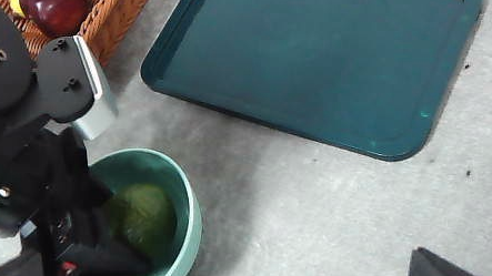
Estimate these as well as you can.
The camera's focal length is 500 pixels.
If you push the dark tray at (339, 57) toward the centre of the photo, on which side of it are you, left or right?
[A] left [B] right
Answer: [B]
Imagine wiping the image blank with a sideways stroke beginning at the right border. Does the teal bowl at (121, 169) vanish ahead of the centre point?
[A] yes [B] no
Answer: [B]
